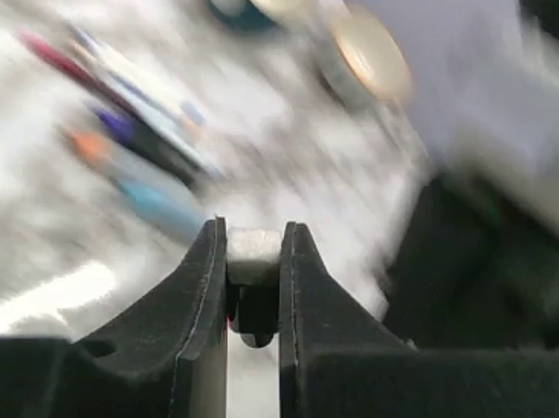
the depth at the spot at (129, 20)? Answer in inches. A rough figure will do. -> 19 in.
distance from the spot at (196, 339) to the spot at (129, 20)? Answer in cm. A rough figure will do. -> 45 cm.
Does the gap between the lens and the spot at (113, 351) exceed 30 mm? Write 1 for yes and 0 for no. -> 1
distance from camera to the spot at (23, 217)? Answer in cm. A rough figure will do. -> 37 cm.
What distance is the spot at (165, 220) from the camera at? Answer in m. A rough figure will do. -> 0.42 m.
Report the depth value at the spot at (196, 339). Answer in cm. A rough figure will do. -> 8 cm.
